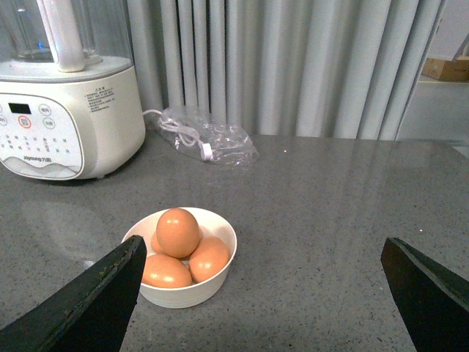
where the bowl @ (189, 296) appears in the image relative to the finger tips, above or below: below
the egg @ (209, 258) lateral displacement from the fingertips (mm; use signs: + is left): +34
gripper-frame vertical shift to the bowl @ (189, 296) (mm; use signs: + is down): +156
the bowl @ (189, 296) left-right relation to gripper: left
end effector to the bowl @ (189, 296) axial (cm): 10.1
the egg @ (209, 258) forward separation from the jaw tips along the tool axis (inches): 5.3
